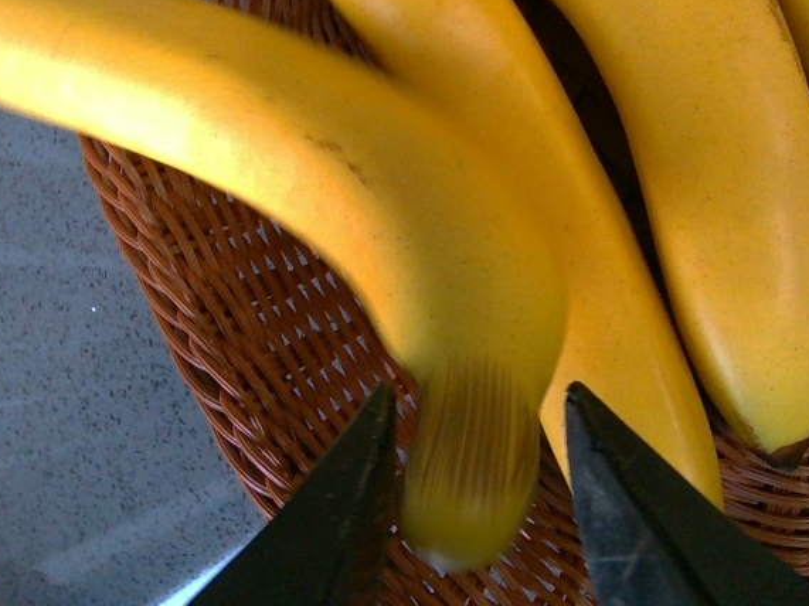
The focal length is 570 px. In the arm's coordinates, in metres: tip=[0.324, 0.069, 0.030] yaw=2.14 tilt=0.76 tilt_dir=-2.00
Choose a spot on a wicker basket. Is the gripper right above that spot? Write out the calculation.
Wicker basket: pixel (279, 354)
Going straight down, the gripper lands at: (476, 398)
Gap right in the picture ≈ -0.073 m
Gap up in the picture ≈ 0.003 m
Picture right, in the arm's axes = (cos(yaw), sin(yaw)) = (cos(2.14), sin(2.14)) = (-0.539, 0.842)
Picture up, in the arm's axes = (-sin(yaw), cos(yaw)) = (-0.842, -0.539)
Move = gap right × picture right + gap up × picture up = -0.073 × (-0.539, 0.842) + 0.003 × (-0.842, -0.539) = (0.037, -0.063) m
New position = tip + move = (0.324, 0.069) + (0.037, -0.063) = (0.361, 0.006) m
Length of the move = √(0.037² + (-0.063)²) = 0.073 m
Lined up (within 0.02 m)? 0.073 ≥ 0.02, so no
